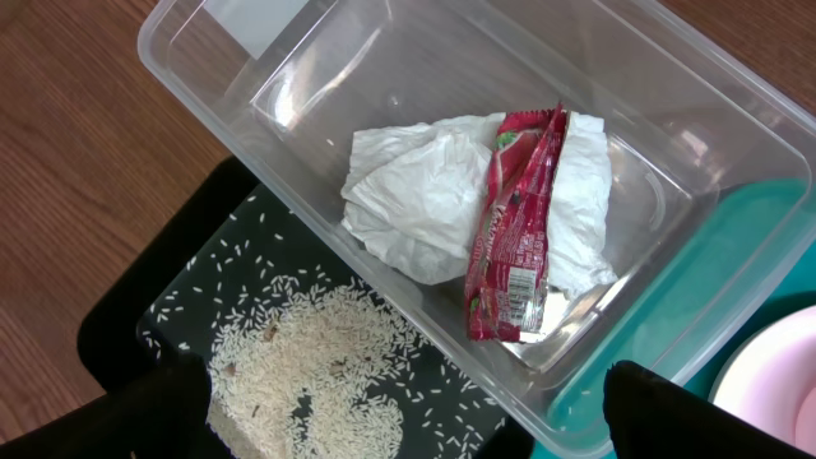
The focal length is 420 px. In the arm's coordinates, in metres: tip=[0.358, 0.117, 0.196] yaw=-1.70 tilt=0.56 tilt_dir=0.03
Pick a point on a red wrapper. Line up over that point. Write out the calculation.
Red wrapper: at (505, 281)
Spot straight below the gripper: (428, 323)
Gap right in the image ≈ 0.042 m
Gap up in the image ≈ 0.020 m
Image right, in the arm's axes = (cos(yaw), sin(yaw)) = (cos(-1.70), sin(-1.70)) = (-0.129, -0.992)
Image up, in the arm's axes = (-sin(yaw), cos(yaw)) = (0.992, -0.129)
Move = gap right × image right + gap up × image up = 0.042 × (-0.129, -0.992) + 0.020 × (0.992, -0.129) = (0.014, -0.044) m
New position = tip + move = (0.358, 0.117) + (0.014, -0.044) = (0.372, 0.073) m
Length of the move = √(0.014² + (-0.044)²) = 0.046 m
Lined up already (within 0.02 m)? 0.046 ≥ 0.02, so no
